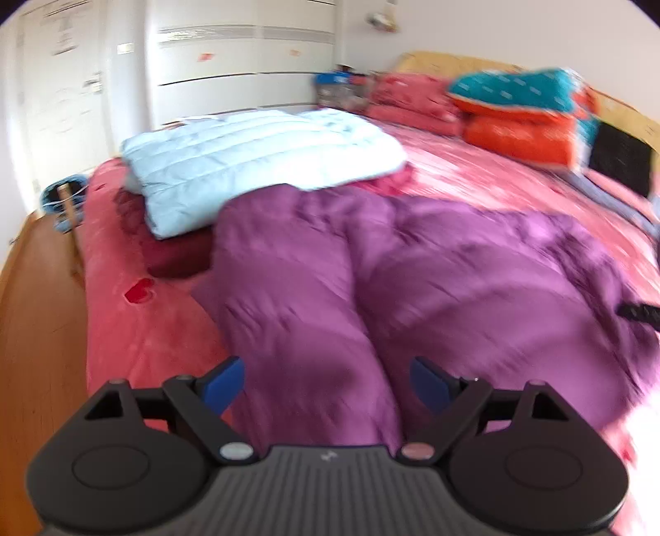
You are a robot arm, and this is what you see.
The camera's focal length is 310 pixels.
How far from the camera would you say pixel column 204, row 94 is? 169.1 cm
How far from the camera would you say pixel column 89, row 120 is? 151.7 cm
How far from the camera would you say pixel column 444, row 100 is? 115.6 cm
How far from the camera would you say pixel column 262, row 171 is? 32.7 cm
